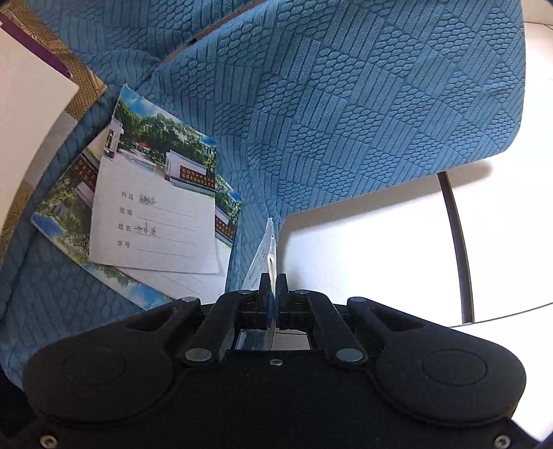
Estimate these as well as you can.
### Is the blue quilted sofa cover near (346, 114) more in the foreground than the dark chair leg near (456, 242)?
yes

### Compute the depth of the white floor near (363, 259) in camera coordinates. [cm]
It's about 47.6 centimetres away.

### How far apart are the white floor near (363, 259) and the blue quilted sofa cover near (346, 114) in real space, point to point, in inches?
Roughly 11.0 inches.

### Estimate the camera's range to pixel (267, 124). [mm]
About 352 millimetres.

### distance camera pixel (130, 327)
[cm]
Approximately 6.8 centimetres.

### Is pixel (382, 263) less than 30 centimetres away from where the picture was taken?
no

